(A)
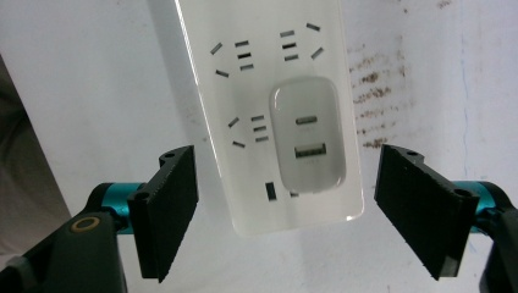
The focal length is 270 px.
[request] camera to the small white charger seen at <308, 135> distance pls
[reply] Close to 15.7 centimeters.
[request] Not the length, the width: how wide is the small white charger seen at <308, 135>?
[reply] My estimate is 3.9 centimeters.
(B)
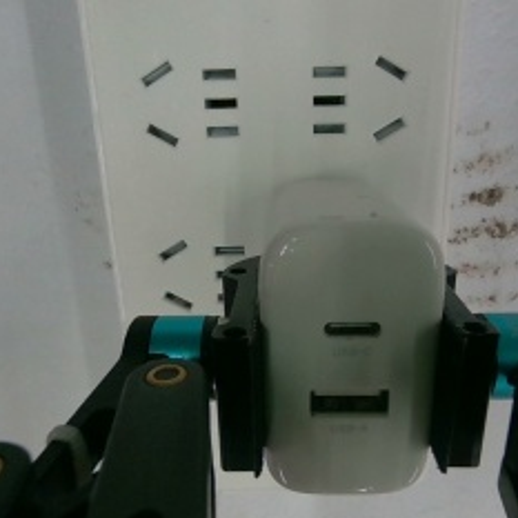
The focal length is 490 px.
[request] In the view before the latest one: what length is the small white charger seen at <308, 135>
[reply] I'd guess 7.0 centimeters.
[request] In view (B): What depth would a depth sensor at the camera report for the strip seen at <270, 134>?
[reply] Estimated at 11.5 centimeters.
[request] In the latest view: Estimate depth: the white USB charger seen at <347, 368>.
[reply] The depth is 8.5 centimeters.
